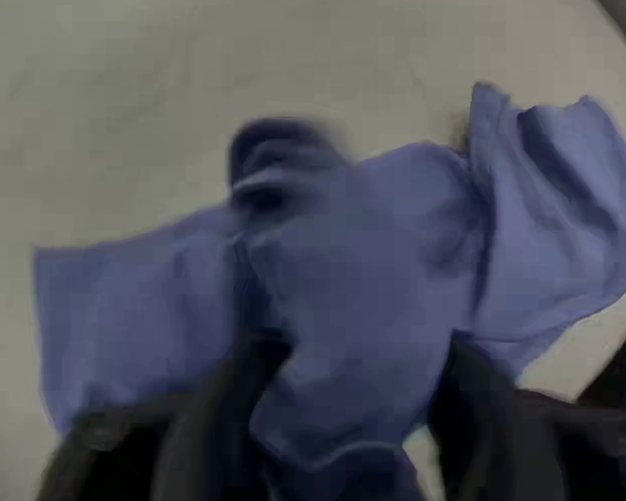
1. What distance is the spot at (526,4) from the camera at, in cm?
Its depth is about 20.6 centimetres.
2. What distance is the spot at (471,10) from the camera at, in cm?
Its depth is about 18.7 centimetres.
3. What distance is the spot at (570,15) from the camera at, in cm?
Its depth is about 22.9 centimetres.
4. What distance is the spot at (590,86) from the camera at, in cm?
Its depth is about 20.7 centimetres.
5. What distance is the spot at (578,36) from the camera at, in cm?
Its depth is about 22.2 centimetres.
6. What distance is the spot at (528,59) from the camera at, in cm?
Its depth is about 19.1 centimetres.
